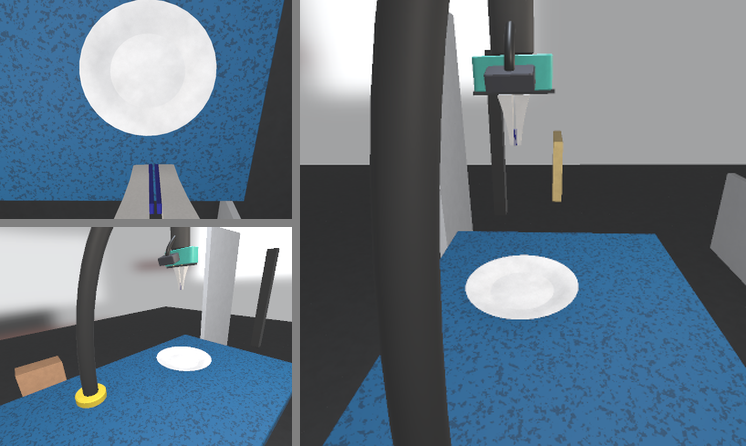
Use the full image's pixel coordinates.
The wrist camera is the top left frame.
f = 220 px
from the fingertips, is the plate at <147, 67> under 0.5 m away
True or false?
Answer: True
